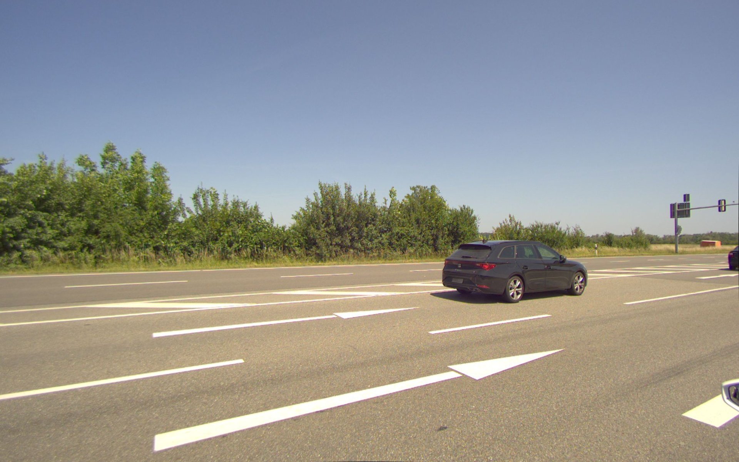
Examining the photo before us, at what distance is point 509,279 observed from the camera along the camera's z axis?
885 cm

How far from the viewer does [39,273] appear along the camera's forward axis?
1262 cm

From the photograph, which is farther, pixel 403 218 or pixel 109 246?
pixel 403 218

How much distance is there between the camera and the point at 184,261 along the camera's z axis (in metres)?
17.7

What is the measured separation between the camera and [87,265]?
51.7 ft

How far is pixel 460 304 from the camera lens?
8.36 meters

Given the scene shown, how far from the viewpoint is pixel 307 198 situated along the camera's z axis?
2471 centimetres

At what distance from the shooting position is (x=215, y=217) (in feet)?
69.6

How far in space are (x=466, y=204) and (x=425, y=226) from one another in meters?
5.08

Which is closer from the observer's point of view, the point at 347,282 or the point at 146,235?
the point at 347,282

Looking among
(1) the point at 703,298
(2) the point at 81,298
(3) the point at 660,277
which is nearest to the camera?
(2) the point at 81,298

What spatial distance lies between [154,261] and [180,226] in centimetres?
262

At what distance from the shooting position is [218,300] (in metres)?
8.42

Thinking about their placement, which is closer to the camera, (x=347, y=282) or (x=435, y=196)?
(x=347, y=282)

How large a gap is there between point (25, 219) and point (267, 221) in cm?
1060

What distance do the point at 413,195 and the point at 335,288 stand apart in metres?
18.2

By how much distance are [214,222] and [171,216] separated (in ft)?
7.82

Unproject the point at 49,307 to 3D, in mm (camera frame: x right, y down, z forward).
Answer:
(-6205, 1361, 7279)

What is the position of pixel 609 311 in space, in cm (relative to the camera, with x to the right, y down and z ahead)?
(487, 154, 780)

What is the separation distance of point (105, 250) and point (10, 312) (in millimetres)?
11661

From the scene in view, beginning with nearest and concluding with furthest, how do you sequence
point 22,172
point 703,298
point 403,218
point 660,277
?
point 703,298 → point 660,277 → point 22,172 → point 403,218

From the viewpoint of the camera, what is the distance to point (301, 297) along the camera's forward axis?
8.76 m

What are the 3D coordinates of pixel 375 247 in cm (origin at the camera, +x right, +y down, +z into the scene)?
(17, 83, 2418)
